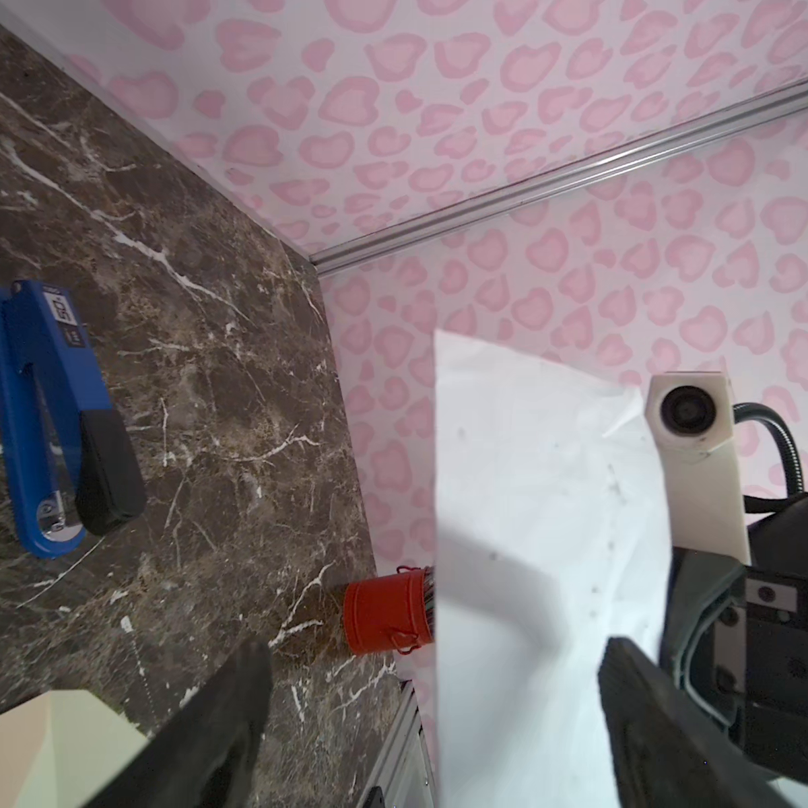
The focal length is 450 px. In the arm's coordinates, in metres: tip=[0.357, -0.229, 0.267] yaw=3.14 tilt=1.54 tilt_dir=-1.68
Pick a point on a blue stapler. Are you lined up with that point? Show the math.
Blue stapler: at (67, 444)
Spot straight below the gripper: left of the image
Gap right in the image ≈ -0.001 m
Gap up in the image ≈ 0.155 m
Image right, in the arm's axes = (cos(yaw), sin(yaw)) = (cos(3.14), sin(3.14)) = (-1.000, 0.002)
Image up, in the arm's axes = (-sin(yaw), cos(yaw)) = (-0.002, -1.000)
Move = gap right × image right + gap up × image up = -0.001 × (-1.000, 0.002) + 0.155 × (-0.002, -1.000) = (0.001, -0.155) m
Goal = tip + move = (0.357, -0.229) + (0.001, -0.155) = (0.358, -0.384) m
Distance to move = √(0.001² + (-0.155)²) = 0.155 m
Lined up (within 0.02 m)? 0.155 ≥ 0.02, so no
